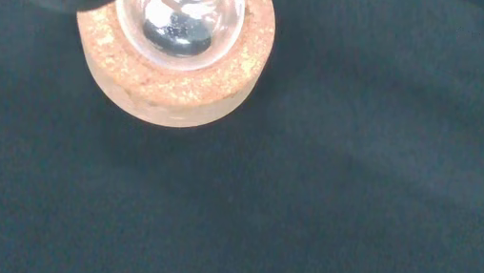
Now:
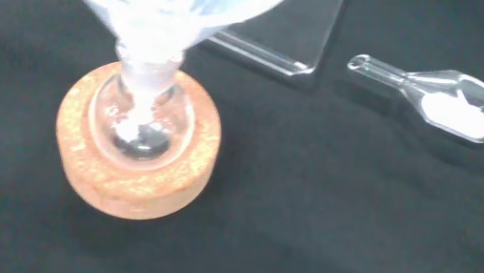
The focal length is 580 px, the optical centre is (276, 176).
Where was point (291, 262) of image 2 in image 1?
[352, 177]
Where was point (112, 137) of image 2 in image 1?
[145, 28]
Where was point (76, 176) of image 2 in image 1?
[105, 75]
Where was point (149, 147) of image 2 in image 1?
[190, 41]
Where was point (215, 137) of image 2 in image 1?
[269, 29]
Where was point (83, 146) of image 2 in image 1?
[111, 39]
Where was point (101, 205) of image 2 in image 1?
[135, 111]
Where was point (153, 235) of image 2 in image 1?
[195, 146]
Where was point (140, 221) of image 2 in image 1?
[180, 129]
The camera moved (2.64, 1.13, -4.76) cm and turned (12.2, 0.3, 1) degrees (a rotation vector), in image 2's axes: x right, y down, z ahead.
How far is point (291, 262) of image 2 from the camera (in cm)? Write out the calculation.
Same point in image 1: (352, 177)
Lens distortion: small
Without the rotation = (352, 177) rotated by (-12.2, -0.3, -1) degrees = (352, 301)
Parallax in x = 352 − 291 = 61 px
Pixels from centre = 352 − 276 = 76 px
Depth = (focal length × move right − pixels from centre × move ahead) ÷ parallax = (580 × 2.64 − 76 × (-4.76)) ÷ 61 = (1531.2 − (-361.76)) ÷ 61 = 1892.96 ÷ 61 = 31.0 cm
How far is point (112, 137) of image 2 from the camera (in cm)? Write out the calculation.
Same point in image 1: (145, 28)
Lens distortion: small
Without the rotation = (145, 28) rotated by (-12.2, -0.3, -1) degrees = (144, 157)
Parallax in x = 144 − 112 = 32 px
Pixels from centre = 144 − 276 = -132 px
Depth = (focal length × move right − pixels from centre × move ahead) ÷ parallax = (580 × 2.64 − (-132) × (-4.76)) ÷ 32 = (1531.2 − 628.32) ÷ 32 = 902.88 ÷ 32 = 28.2 cm
